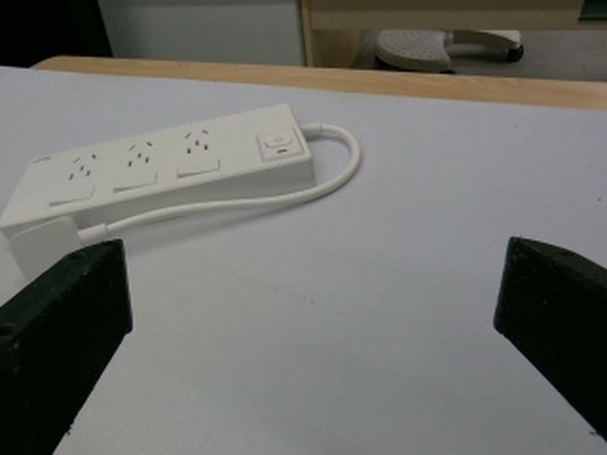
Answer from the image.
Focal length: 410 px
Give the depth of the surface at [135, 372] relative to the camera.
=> About 19.3 centimeters.
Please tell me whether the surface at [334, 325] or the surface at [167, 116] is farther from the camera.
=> My answer is the surface at [167, 116].
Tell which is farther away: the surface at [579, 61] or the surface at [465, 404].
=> The surface at [579, 61] lies farther out.
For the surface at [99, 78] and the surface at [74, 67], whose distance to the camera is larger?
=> The surface at [74, 67] is farther.
